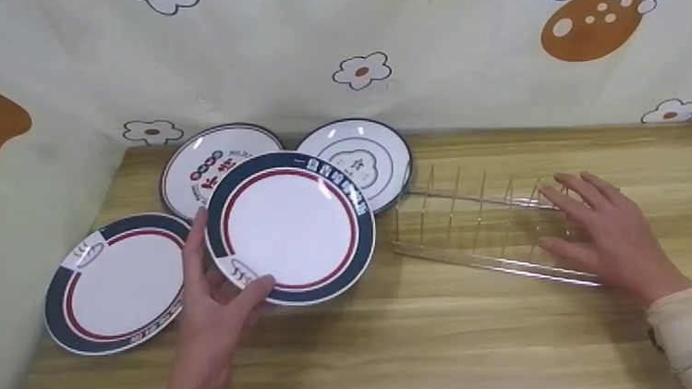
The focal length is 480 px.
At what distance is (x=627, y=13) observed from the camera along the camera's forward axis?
557 mm

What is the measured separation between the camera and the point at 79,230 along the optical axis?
2.550 feet

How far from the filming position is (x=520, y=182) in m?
0.726

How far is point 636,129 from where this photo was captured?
768 mm

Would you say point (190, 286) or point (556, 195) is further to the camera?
point (556, 195)

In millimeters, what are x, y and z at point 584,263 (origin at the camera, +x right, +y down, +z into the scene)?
(287, 83, 560)

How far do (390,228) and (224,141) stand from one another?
326 mm

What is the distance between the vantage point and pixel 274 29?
62.8cm

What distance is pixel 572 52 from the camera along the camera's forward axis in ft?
2.050

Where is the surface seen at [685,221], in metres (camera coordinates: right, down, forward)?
(0.501, 0.042, 0.660)

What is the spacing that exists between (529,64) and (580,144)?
0.626ft

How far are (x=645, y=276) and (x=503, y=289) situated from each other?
183mm

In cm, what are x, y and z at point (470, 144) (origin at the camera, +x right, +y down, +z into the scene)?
(21.1, -8.4, 79.3)

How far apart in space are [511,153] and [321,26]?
14.73 inches

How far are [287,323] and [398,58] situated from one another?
39.4 cm

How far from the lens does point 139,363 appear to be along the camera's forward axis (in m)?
0.675

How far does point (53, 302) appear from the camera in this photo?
0.720 meters

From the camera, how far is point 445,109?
2.548 ft

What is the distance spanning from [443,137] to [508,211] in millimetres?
179
